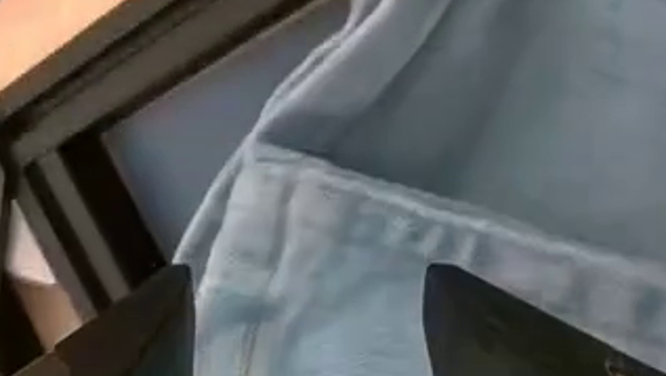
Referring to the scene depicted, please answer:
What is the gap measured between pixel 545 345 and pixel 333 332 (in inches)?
2.81

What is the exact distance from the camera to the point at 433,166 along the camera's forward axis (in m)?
0.14

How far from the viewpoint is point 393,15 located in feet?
0.42

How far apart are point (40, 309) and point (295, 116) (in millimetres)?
90

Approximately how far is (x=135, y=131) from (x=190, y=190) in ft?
0.07

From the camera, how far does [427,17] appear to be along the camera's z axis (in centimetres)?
12.9

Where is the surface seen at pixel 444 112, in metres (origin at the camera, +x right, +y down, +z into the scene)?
(0.021, -0.015, 0.138)

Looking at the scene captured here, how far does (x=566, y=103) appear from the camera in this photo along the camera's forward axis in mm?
137

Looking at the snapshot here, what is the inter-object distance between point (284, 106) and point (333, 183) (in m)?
0.02

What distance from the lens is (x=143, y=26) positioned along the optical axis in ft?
0.47

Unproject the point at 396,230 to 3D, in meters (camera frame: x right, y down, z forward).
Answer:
(0.012, 0.008, 0.139)

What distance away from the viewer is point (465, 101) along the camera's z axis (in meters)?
0.14

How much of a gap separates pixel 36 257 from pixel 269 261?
65mm

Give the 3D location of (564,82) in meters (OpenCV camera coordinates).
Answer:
(0.043, -0.020, 0.136)

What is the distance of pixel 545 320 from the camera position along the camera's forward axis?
0.09m

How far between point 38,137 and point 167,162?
3.2 centimetres

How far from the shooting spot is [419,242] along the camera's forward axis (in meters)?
0.14

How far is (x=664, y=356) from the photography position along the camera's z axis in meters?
0.14
